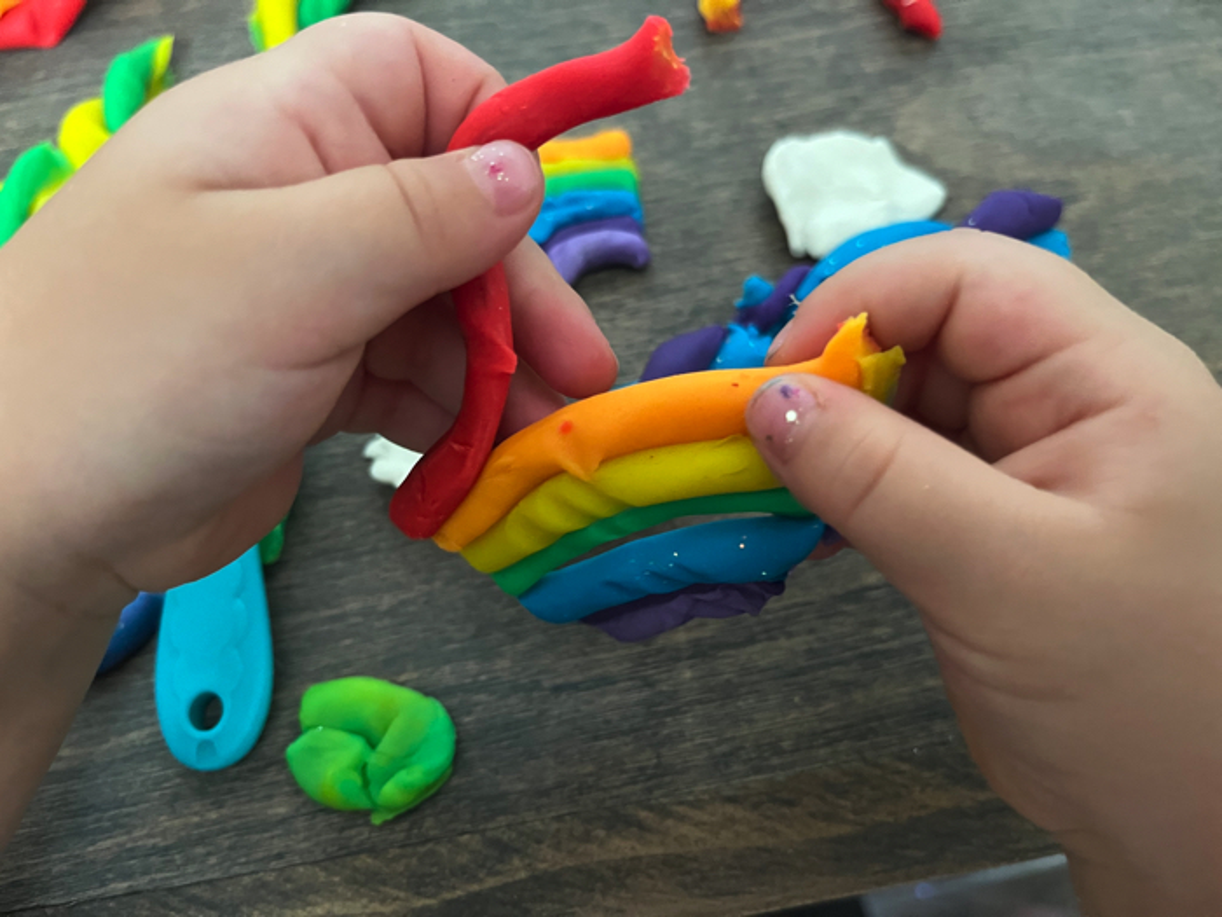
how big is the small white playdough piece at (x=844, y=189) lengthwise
4.2cm
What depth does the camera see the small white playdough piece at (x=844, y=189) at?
21.2cm
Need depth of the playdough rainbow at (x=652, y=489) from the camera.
12.7cm
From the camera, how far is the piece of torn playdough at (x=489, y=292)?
12.7cm
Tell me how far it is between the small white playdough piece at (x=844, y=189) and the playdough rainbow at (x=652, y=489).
11.9cm
